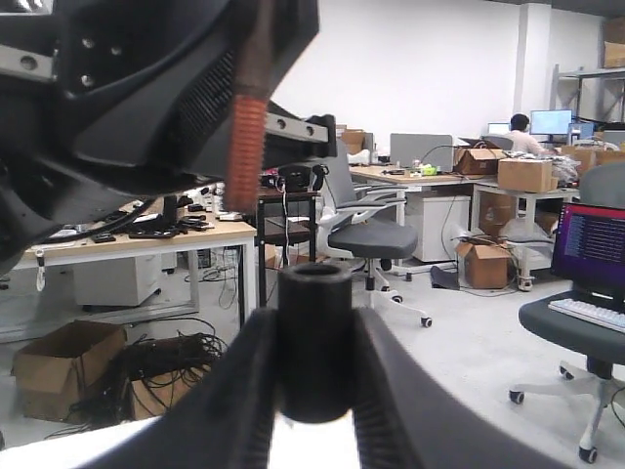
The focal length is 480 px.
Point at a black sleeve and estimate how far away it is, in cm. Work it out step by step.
Position in the image: (314, 287)
Endpoints: (315, 263), (315, 423)
Apparent size = 423 - 263 = 160 px
Real size ≈ 3.4 cm
Depth = focal length · real size / apparent size = 480 · 3.4 / 160 = 10.2 cm
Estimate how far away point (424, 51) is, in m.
4.602
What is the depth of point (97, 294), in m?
2.766
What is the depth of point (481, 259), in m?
3.018
